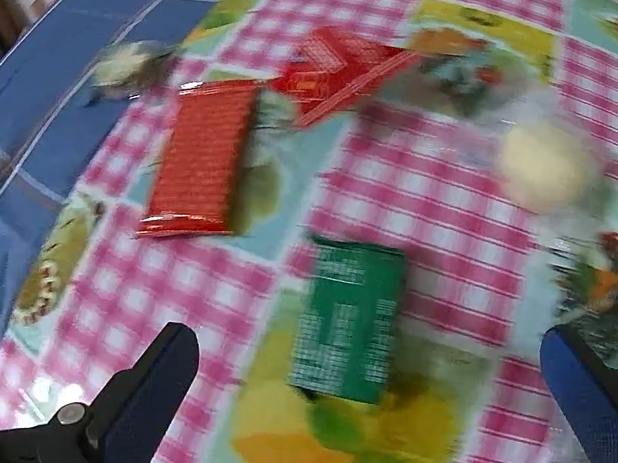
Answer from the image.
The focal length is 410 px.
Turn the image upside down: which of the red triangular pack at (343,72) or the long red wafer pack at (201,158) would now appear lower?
the red triangular pack

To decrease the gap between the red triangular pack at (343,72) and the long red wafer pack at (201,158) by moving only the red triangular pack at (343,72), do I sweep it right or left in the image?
left

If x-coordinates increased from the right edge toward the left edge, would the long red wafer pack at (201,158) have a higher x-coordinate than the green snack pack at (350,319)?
yes

